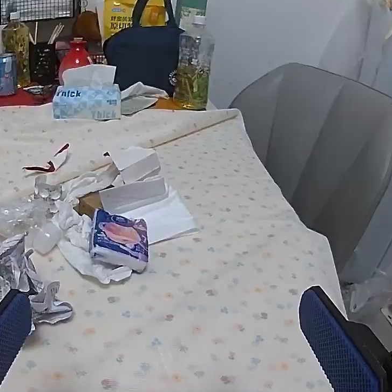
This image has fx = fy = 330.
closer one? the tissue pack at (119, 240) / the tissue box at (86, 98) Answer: The tissue pack
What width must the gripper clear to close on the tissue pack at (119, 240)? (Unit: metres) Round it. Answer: 0.06 m
